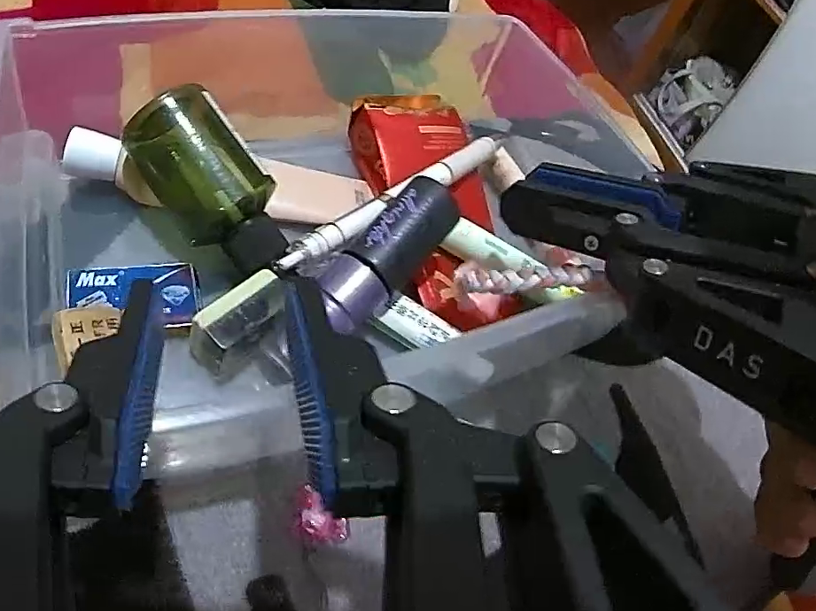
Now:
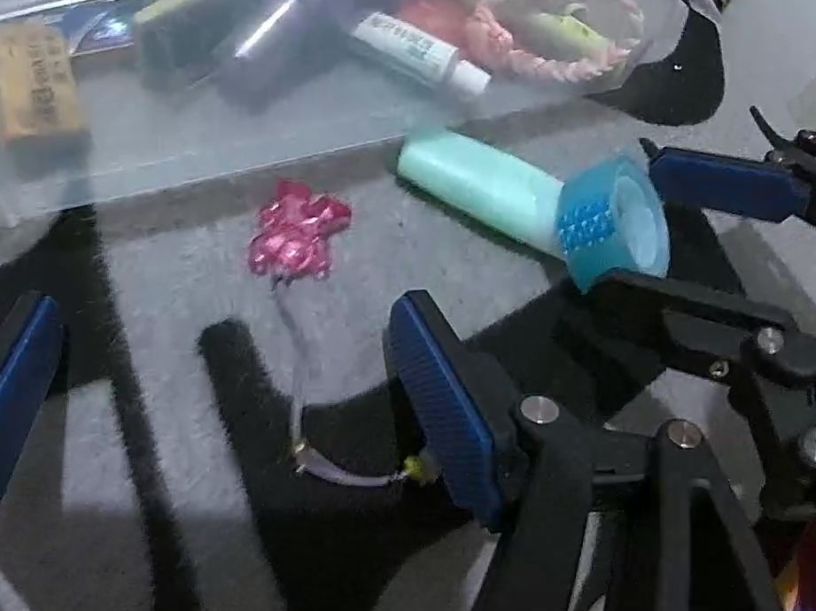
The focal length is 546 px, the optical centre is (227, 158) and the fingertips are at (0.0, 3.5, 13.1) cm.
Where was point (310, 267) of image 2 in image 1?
[332, 536]
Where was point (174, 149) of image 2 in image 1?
[225, 431]
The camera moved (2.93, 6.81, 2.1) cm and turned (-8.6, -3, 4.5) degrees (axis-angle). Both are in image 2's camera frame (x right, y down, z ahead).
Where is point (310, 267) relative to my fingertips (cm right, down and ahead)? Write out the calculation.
In image 1: (332, 536)
Lens distortion: too large to triangulate
Estimated depth ≈ 13.7 cm
Right of the camera = (x - centre x) × depth / focal length = (310 - 227) × 13.7 / 546 = 2.1 cm
Down from the camera = (y - centre y) × depth / focal length = (267 - 158) × 13.7 / 546 = 2.7 cm
Offset = (right, down, depth) - fingertips = (2.1, 2.7, 13.7) - (0.0, 3.5, 13.1) = (2.1, -0.8, 0.6) cm
Between the fingers? maybe
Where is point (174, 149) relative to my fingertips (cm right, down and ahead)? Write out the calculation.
In image 1: (225, 431)
Lens distortion: too large to triangulate
Estimated depth ≈ 13.6 cm
Right of the camera = (x - centre x) × depth / focal length = (174 - 227) × 13.6 / 546 = -1.3 cm
Down from the camera = (y - centre y) × depth / focal length = (149 - 158) × 13.6 / 546 = -0.2 cm
Offset = (right, down, depth) - fingertips = (-1.3, -0.2, 13.6) - (0.0, 3.5, 13.1) = (-1.3, -3.7, 0.5) cm
Between the fingers? no
